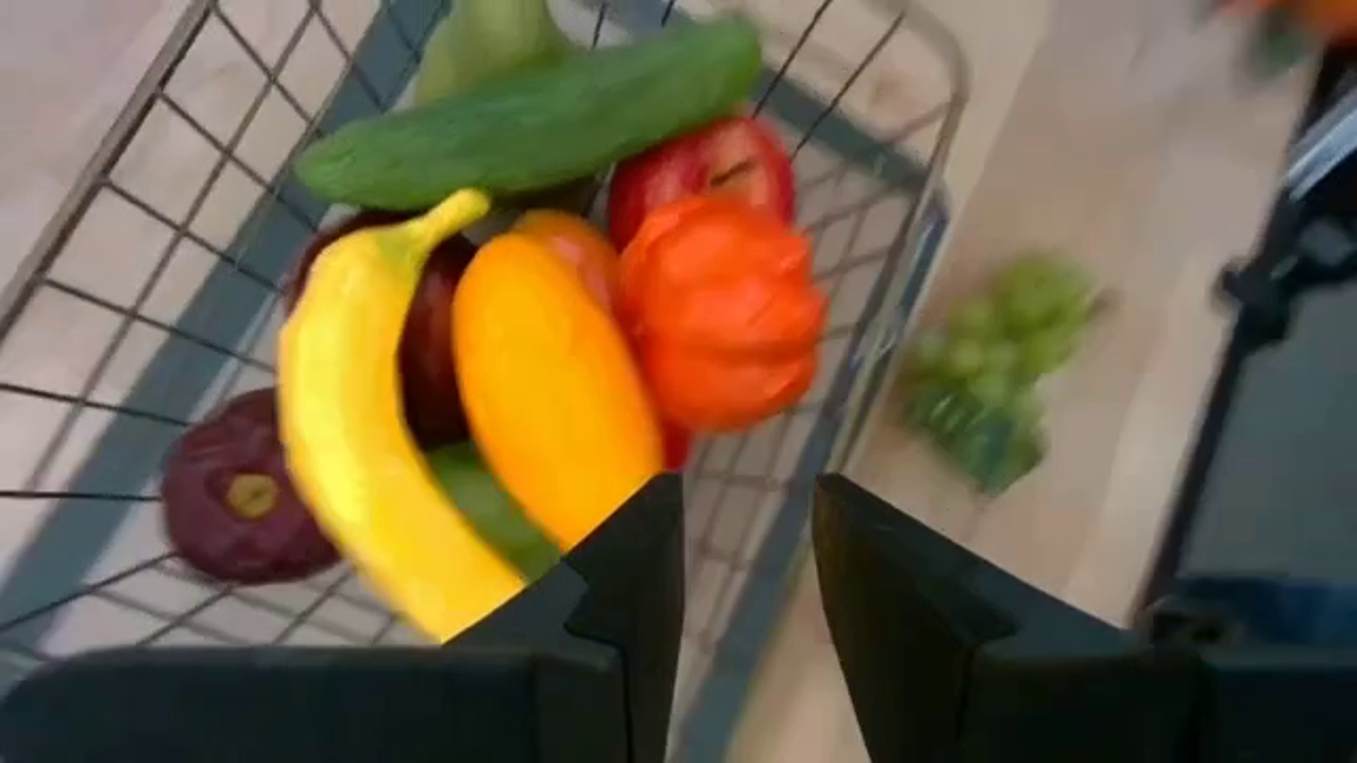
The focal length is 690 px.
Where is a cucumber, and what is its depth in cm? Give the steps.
Position in the image: (531, 117)
Edge pixels: (319, 196), (763, 59)
Span in the image = sqrt((763 - 319)**2 + (196 - 59)**2) = 465 px
Actual span ~ 15.9 cm
Distance from the camera = focal length * actual span / span in the image = 690 * 15.9 / 465 = 23.6 cm
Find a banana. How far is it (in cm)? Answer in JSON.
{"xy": [348, 458], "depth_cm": 19.2}
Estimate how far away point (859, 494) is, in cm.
9.5
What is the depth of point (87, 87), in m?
0.286
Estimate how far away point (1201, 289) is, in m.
0.411
